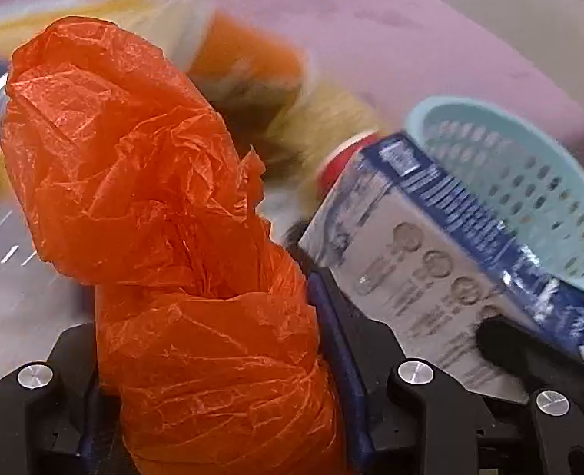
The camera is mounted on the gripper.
Question: Compute the depth of pixel x=341, y=111 in camera coordinates.
Answer: Maybe 37.2 centimeters.

Question: distance from camera to the carton at x=429, y=251?
Answer: Around 17.0 centimeters.

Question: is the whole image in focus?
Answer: No, the foreground is fairly sharp but the background is blurry.

Question: Could you tell me how far apart the carton at x=429, y=251 and the crumpled orange plastic bag at x=144, y=197 really are?
Answer: approx 11.6 centimeters

Question: Depth of the crumpled orange plastic bag at x=144, y=197 from the viewer?
Answer: Close to 8.4 centimeters.

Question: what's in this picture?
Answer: A crumpled orange plastic bag is up close at the gripper, with a blue-and-white box, a light blue perforated basket and other blurry items behind it on a pinkish surface.

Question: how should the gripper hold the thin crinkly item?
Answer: Pinch a gathered part firmly but gently, since thin plastic can slip or tear.

